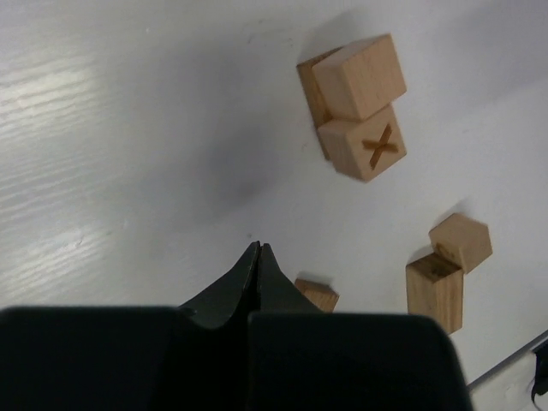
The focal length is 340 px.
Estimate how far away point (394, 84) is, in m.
0.162
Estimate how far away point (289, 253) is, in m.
0.223
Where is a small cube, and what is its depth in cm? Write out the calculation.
Position in the image: (461, 239)
Edges: (444, 256), (483, 224)
Size in pixels = √((483 − 444)² + (256 − 224)²) = 50 px
Actual size ≈ 3.7 cm
Distance = focal length × actual size ÷ size in pixels = 340 × 3.7 ÷ 50 = 25.2 cm
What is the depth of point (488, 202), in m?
0.282
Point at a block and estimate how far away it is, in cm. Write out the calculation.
Position in the image: (360, 79)
Edges: (323, 95), (399, 63)
Size in pixels = √((399 − 323)² + (95 − 63)²) = 82 px
Actual size ≈ 3.9 cm
Distance = focal length × actual size ÷ size in pixels = 340 × 3.9 ÷ 82 = 16.2 cm
